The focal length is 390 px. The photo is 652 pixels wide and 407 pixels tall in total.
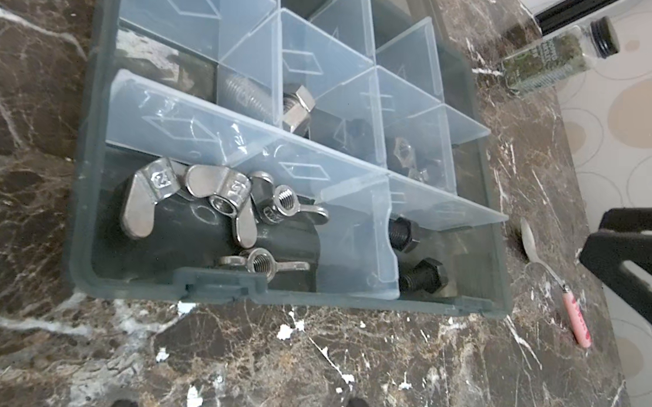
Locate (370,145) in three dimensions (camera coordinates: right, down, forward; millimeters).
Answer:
(22, -30, 231)

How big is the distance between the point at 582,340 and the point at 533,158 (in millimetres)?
212

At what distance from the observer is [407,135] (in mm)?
307

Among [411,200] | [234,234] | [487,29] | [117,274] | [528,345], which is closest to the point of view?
[117,274]

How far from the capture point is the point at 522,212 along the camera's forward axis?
519 mm

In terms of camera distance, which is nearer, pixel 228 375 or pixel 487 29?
pixel 228 375

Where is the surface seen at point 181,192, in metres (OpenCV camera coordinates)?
(-0.070, -0.005, 0.180)

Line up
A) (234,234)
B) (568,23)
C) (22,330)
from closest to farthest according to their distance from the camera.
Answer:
(22,330)
(234,234)
(568,23)

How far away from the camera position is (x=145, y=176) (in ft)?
0.525

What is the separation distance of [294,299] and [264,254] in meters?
0.038

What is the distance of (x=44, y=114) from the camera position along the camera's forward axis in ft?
0.488

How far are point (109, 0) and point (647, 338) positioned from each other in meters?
0.806

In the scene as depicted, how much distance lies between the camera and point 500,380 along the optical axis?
390 millimetres

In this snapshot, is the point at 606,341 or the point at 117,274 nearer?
the point at 117,274

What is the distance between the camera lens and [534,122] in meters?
0.629

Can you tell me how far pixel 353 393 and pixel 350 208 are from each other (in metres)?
0.108

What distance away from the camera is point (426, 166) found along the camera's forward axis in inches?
11.52

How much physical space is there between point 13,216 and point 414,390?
0.889ft

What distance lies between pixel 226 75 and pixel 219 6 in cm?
3.8

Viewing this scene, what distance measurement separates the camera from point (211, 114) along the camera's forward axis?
146mm

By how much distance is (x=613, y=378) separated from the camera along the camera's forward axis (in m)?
0.606

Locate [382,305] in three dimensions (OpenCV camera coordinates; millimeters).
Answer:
(25, 47, 207)

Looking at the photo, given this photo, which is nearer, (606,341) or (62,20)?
(62,20)
